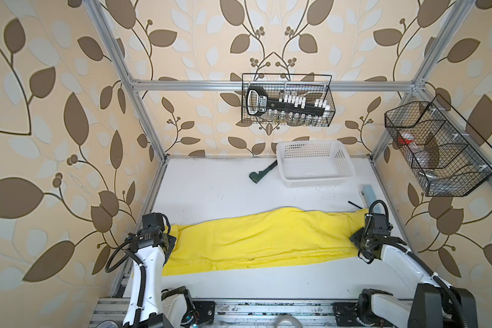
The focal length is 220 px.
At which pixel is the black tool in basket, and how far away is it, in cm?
(258, 102), 86.6 cm
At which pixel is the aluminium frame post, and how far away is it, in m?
(461, 8), 0.719 m
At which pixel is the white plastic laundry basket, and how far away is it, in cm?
(313, 163), 120.7 cm
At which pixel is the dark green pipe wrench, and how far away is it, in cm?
(255, 176), 112.8 cm
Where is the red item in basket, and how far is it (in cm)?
(401, 139), 83.7 cm
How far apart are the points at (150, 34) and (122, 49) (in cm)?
13.5
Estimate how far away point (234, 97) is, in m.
0.987
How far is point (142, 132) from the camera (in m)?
1.094
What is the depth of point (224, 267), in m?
0.847
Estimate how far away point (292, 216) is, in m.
0.965
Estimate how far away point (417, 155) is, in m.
0.716
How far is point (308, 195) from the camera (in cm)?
106.9
